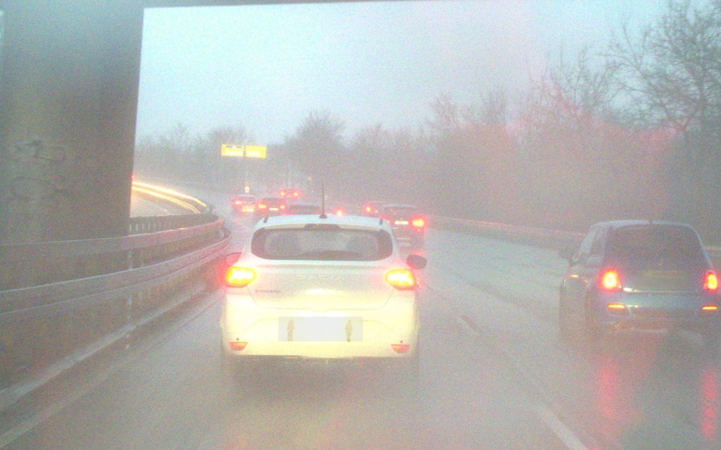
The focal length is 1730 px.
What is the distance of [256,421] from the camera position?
13543 millimetres

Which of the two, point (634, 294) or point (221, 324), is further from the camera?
point (634, 294)

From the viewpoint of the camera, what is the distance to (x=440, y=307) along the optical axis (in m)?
13.7

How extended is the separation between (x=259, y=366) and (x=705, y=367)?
23.2 feet

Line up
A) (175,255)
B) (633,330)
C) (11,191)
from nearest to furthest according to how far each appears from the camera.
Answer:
(175,255) < (633,330) < (11,191)

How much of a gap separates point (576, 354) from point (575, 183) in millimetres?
1885

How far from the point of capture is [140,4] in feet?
93.5

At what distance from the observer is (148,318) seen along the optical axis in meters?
13.6

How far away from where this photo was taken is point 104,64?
77.6ft

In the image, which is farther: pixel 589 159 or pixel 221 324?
pixel 589 159

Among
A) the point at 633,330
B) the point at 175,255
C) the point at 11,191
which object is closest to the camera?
the point at 175,255

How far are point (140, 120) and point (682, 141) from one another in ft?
39.0

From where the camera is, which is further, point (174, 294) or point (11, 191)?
point (11, 191)

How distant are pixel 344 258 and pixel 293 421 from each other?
52.8 inches

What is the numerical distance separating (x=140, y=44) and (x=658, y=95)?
1164 cm

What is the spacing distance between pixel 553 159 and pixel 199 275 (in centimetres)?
636

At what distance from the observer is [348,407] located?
13.6 meters

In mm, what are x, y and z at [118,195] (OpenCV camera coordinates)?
(-3953, -490, 28339)

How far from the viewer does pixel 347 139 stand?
13661 mm

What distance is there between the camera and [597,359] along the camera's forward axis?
19.1 meters

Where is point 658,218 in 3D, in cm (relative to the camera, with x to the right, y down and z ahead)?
(331, -7, 1910)

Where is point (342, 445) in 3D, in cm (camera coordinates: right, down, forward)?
(-15, 173, 1358)

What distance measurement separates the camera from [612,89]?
1914 cm
